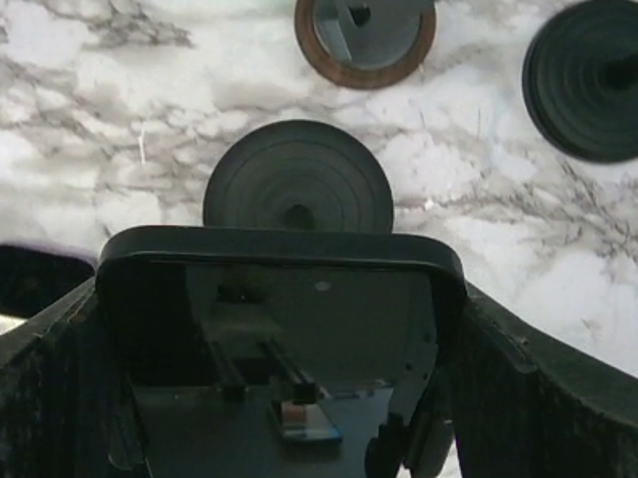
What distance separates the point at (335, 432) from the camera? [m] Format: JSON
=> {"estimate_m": 0.147}
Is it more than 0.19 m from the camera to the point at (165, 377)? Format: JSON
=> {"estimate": false}
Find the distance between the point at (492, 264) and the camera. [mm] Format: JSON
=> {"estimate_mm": 427}
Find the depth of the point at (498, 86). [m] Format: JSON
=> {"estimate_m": 0.424}
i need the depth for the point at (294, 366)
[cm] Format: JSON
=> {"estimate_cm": 13.4}
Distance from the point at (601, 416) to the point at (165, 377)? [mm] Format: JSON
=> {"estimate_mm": 92}
